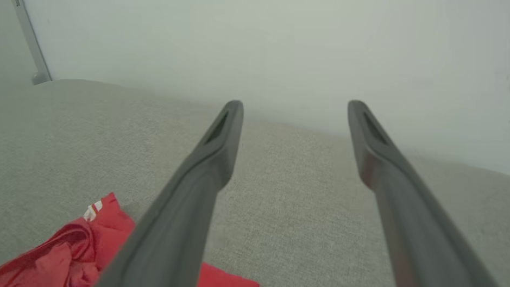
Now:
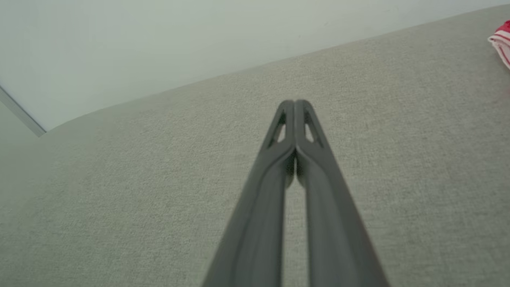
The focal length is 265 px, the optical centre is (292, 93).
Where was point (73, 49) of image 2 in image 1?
[111, 15]
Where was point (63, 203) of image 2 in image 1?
[44, 196]
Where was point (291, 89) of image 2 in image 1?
[294, 178]
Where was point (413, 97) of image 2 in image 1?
hidden
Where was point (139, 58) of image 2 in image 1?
[166, 52]
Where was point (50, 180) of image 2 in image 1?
[39, 157]
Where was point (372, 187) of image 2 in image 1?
out of view
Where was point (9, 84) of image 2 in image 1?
[35, 13]
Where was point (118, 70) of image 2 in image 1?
[141, 52]
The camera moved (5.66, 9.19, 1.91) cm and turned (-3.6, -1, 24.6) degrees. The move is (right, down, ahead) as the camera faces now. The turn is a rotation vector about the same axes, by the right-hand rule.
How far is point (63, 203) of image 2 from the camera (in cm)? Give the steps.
Same point in image 1: (44, 196)
Lens distortion: too large to triangulate
Estimated depth ≈ 32.2 cm
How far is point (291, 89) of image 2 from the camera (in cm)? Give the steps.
Same point in image 1: (294, 178)
Lens distortion: small
Without the rotation = (294, 178) rotated by (3.6, 1, -24.6) degrees = (330, 151)
Shift in y = 151 − 89 = 62 px
Pixels from centre = 151 − 93 = 58 px
Depth = (focal length × move down − pixels from centre × move ahead) / shift = (265 × 9.19 − 58 × 1.91) / 62 = (2435.35 − 110.78) / 62 = 2324.57 / 62 = 37.5 cm
